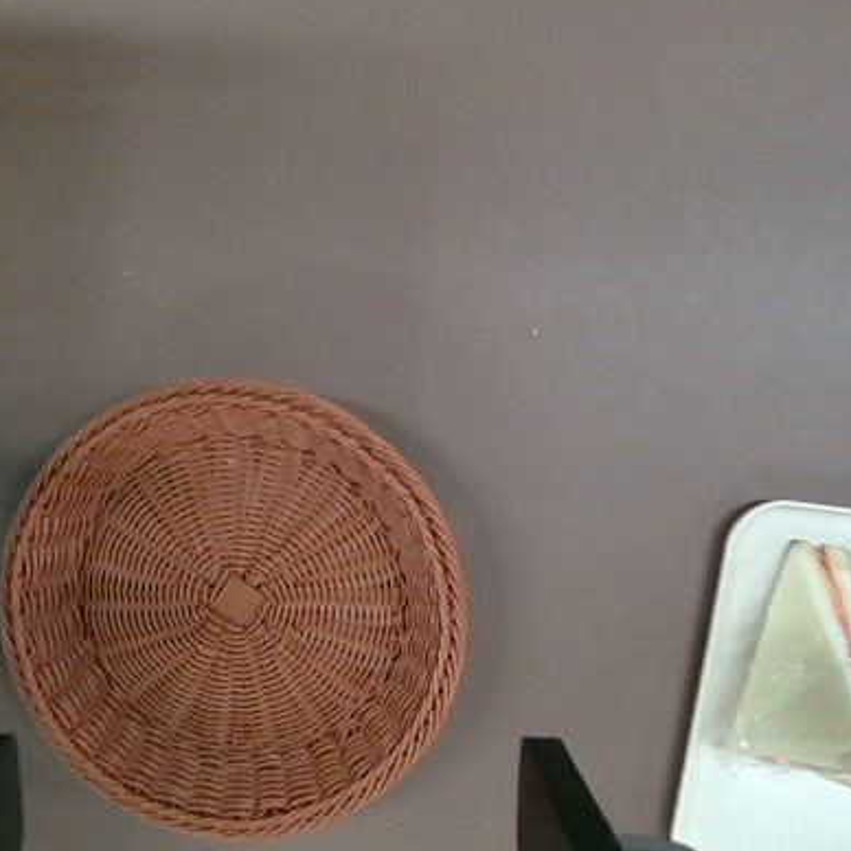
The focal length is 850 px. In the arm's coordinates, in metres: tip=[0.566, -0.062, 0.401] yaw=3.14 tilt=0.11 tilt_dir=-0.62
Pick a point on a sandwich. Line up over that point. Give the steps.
Sandwich: at (823, 707)
Spot straight below the gripper: (369, 497)
Offset right in the image ~ 0.265 m
Offset up in the image ~ -0.119 m
Image right, in the arm's axes = (cos(yaw), sin(yaw)) = (cos(3.14), sin(3.14)) = (-1.000, 0.002)
Image up, in the arm's axes = (-sin(yaw), cos(yaw)) = (-0.002, -1.000)
Move = offset right * image right + offset up * image up = 0.265 * (-1.000, 0.002) + (-0.119) * (-0.002, -1.000) = (-0.265, 0.120) m
Target = tip + move = (0.566, -0.062) + (-0.265, 0.120) = (0.301, 0.058) m
Length of the move = sqrt((-0.265)**2 + 0.120**2) = 0.291 m
Lined up before moving (within 0.02 m)? 0.291 >= 0.02, so no
